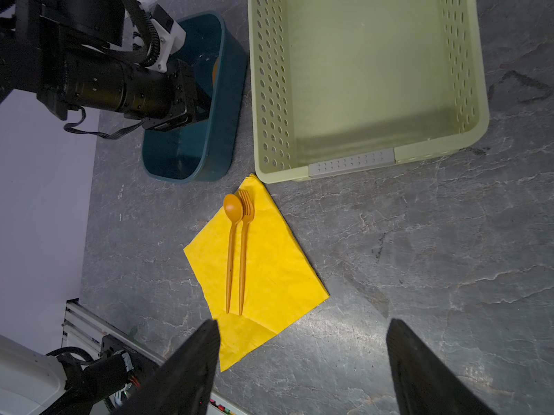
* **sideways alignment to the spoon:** 4 in to the left
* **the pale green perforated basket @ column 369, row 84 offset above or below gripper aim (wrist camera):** 3 in up
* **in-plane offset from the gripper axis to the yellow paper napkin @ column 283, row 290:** 1 in to the left / 6 in down
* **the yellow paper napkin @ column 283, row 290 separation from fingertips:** 9 in
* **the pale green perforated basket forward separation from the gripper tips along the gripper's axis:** 10 in
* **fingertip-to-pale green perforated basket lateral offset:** 3 in to the right
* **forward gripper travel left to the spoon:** 10 in
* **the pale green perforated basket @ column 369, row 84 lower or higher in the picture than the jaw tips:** higher
